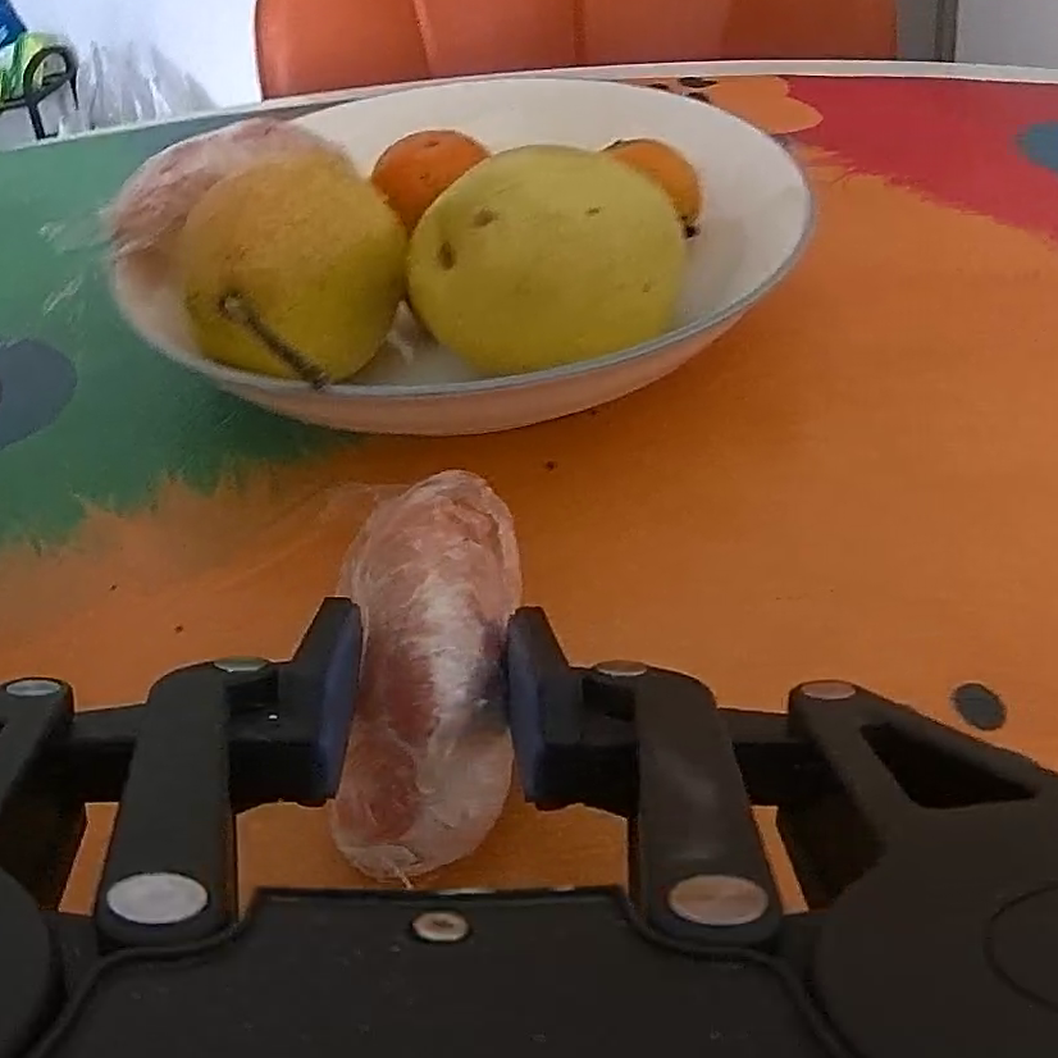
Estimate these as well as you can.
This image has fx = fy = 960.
From where the picture was taken, the white bowl is about 0.34 m away.
The span of the fruit near (551, 258) from edge to edge is 0.06 m.
